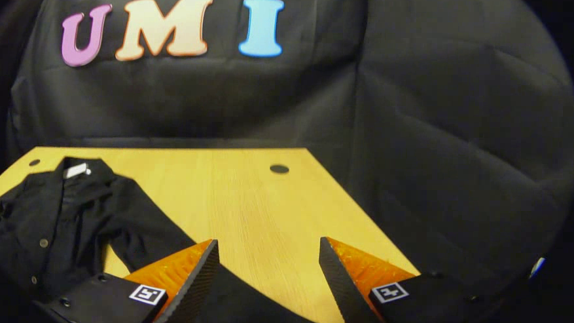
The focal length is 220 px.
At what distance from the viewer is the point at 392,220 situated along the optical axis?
0.762 metres

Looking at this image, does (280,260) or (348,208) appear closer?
(280,260)

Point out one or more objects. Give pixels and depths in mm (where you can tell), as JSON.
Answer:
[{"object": "wooden table", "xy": [217, 189], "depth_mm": 448}, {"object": "black button-up shirt", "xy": [47, 221]}, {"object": "white label", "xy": [75, 171]}]

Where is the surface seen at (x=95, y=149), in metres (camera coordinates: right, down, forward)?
(-0.692, -0.052, 0.554)

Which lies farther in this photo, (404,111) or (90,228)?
(404,111)

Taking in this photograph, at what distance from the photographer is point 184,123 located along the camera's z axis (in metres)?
0.763

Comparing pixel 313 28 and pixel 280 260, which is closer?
pixel 280 260

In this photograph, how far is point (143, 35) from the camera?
0.541 metres

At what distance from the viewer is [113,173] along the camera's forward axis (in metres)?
0.431

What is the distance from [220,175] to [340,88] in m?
0.685

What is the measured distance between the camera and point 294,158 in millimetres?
624

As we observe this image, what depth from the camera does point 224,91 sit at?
75.6cm

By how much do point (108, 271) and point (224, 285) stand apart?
17.8 cm

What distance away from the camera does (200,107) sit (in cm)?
75.6

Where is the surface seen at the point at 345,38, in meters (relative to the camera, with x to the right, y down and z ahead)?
(0.269, -0.601, 0.779)

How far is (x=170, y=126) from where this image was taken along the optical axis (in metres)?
0.749

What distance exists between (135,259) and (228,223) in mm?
175

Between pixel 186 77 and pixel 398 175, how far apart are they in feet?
2.942
